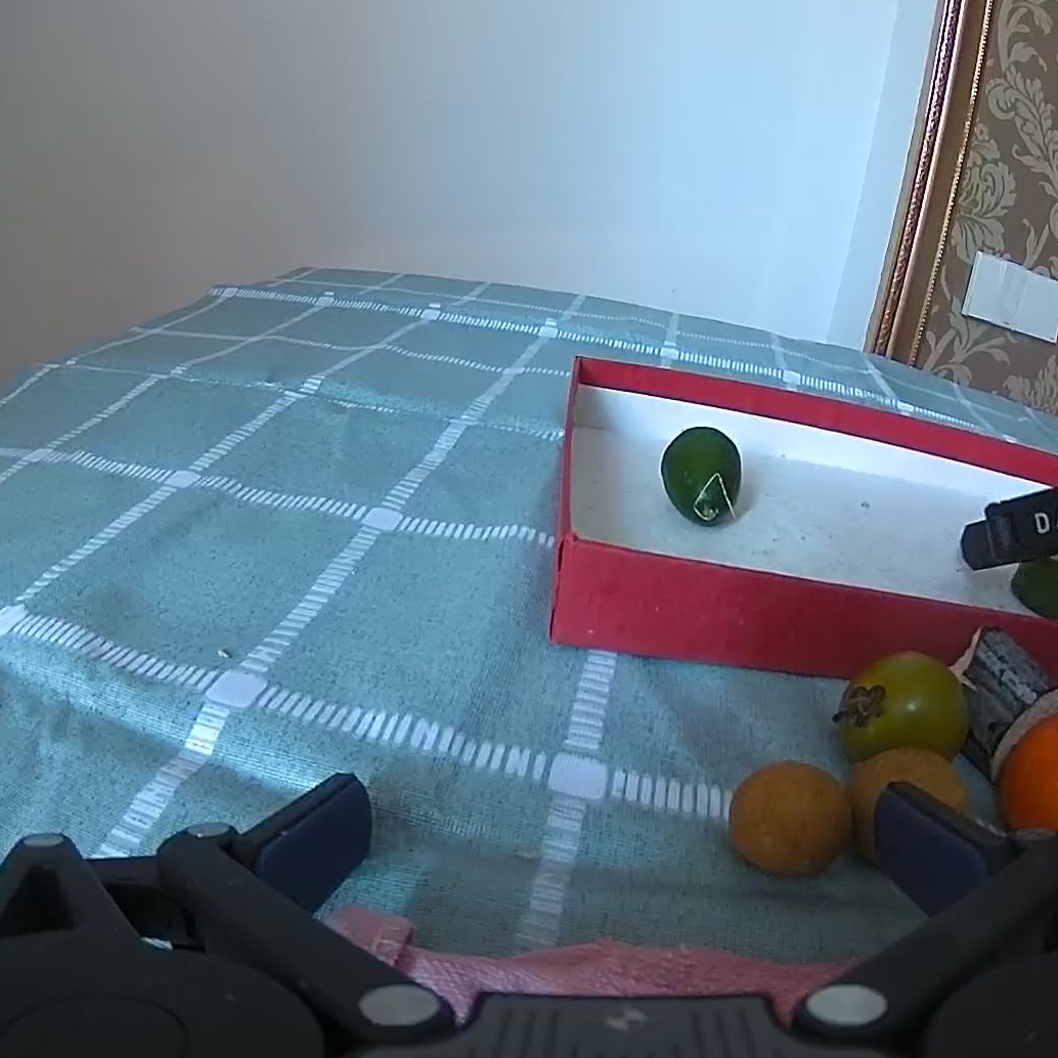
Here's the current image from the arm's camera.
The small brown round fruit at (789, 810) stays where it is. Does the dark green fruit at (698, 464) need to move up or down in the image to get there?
Down
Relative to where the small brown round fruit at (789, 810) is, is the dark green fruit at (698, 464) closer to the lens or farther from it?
Farther
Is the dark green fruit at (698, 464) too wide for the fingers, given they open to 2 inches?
Nope
